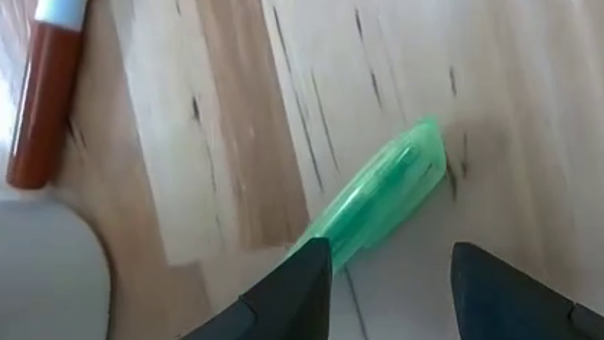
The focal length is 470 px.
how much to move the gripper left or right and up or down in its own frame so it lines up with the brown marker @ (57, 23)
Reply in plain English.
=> In gripper coordinates, pointing the fingers straight at the brown marker @ (57, 23) calls for a shift of 9.0 cm left and 5.4 cm up.
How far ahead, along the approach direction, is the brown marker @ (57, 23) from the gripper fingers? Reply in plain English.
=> Depth-wise, along the approach, the brown marker @ (57, 23) lies in front of the fingers by 3.3 cm.
